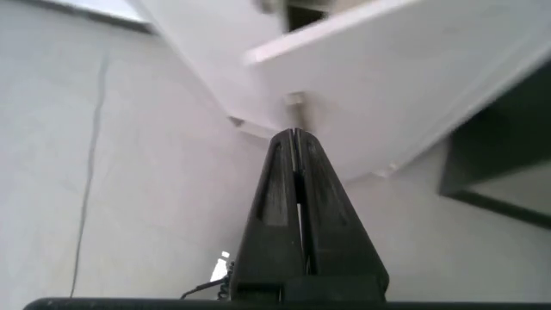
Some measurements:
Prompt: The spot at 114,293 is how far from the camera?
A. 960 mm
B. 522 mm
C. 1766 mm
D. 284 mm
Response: A. 960 mm

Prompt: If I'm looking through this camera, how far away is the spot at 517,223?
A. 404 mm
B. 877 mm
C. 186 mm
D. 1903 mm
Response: B. 877 mm

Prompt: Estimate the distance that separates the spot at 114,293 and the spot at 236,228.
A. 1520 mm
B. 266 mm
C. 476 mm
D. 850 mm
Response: C. 476 mm

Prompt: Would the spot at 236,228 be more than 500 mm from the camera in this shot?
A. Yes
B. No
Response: A. Yes

